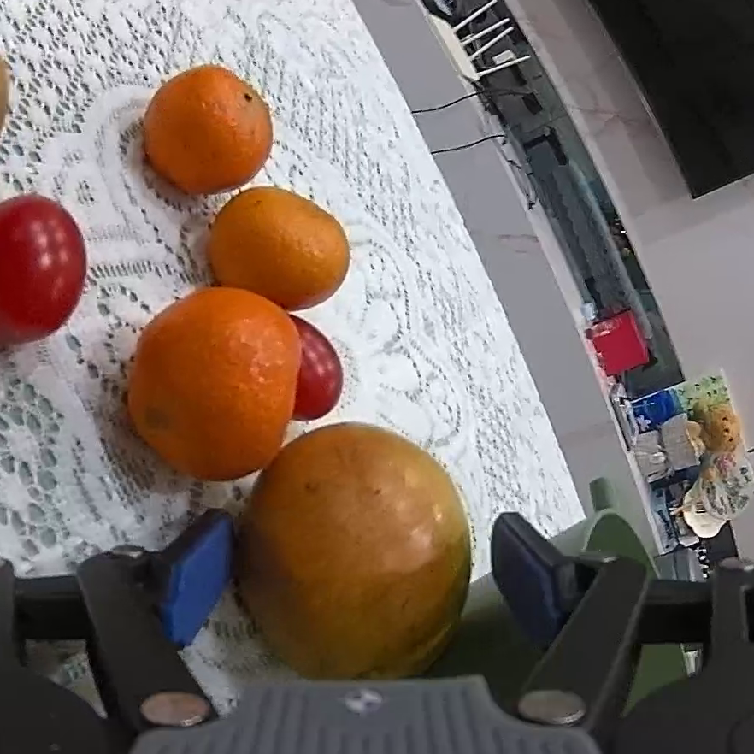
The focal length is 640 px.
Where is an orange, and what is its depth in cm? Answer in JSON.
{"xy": [215, 365], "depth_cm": 13.8}
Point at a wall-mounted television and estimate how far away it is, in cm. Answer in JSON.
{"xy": [727, 14], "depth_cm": 125.6}
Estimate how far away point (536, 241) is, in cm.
145.6
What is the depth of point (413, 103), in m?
1.494
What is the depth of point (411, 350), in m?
0.316
